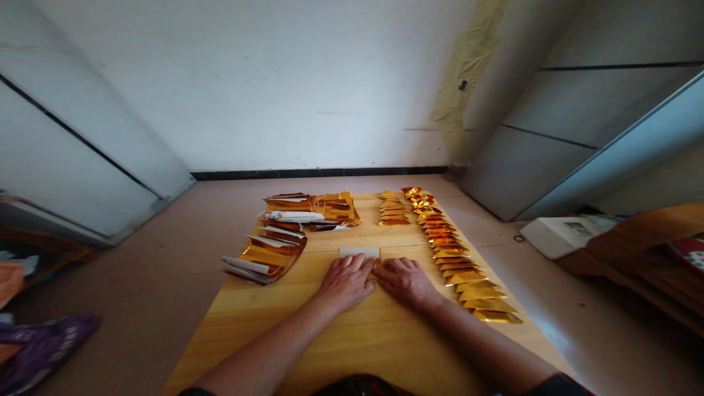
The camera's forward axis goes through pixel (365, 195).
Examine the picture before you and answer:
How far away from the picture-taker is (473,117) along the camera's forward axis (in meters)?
1.303

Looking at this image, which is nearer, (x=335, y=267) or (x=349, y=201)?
(x=335, y=267)

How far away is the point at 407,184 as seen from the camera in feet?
5.285

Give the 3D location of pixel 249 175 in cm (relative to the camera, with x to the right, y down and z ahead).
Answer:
(-112.0, -26.1, 166.7)

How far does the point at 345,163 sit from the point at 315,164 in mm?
271

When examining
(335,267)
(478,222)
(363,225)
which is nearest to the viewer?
(335,267)

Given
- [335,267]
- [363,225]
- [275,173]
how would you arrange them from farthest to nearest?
[275,173] > [363,225] > [335,267]

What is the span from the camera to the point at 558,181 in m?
0.967

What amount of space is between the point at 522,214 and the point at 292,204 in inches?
58.28

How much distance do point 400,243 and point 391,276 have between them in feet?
0.442

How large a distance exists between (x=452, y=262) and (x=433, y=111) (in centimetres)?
151.3

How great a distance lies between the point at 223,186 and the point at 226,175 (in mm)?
285

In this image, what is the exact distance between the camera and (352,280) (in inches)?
13.37

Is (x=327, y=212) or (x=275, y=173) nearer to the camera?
(x=327, y=212)

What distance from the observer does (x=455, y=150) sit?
5.299 ft

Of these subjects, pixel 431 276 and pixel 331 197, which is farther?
pixel 331 197

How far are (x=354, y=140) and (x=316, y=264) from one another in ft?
4.629

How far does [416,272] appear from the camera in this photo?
352mm

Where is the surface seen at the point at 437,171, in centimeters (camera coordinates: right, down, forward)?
(76.4, -34.7, 184.6)

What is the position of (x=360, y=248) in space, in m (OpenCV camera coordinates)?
(-0.014, 0.184, 0.449)

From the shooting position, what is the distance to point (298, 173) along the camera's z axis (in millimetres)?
1730

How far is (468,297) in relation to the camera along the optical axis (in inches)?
13.79

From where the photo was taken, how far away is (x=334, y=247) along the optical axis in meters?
0.451
